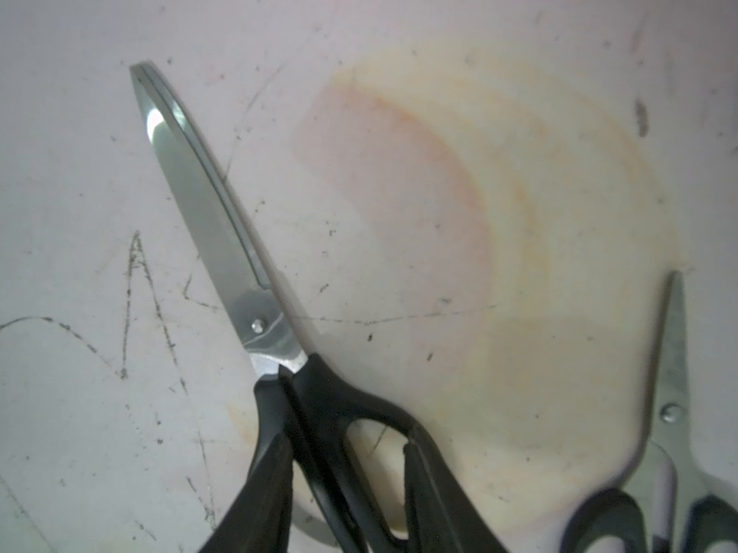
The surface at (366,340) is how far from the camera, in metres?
About 0.102 m.
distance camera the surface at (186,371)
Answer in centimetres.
About 10.5 cm.
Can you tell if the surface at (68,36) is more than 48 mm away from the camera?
Yes.
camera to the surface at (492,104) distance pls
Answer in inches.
About 3.5 in.
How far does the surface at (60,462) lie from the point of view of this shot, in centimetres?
About 11.3 cm.
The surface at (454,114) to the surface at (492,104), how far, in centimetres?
About 1.1 cm.
